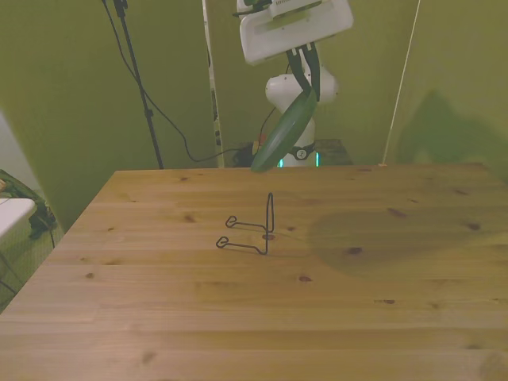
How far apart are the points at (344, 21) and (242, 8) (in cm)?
17.7
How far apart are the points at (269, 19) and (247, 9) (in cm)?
4.1
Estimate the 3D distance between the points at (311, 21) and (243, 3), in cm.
12.0
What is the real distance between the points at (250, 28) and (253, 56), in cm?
4.5
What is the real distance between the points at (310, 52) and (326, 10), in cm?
7.0
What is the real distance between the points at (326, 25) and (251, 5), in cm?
13.3
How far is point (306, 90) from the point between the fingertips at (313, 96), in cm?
2.0
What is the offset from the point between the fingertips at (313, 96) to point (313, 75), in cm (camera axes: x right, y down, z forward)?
-0.2, -3.3, -1.7
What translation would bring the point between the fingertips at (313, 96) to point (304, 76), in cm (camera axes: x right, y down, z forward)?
-1.9, -3.1, -1.7
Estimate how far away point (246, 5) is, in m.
0.518
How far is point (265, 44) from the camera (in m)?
0.541
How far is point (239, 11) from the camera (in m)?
0.534
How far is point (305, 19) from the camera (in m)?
0.534
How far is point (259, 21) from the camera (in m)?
0.538
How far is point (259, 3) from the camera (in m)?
0.518
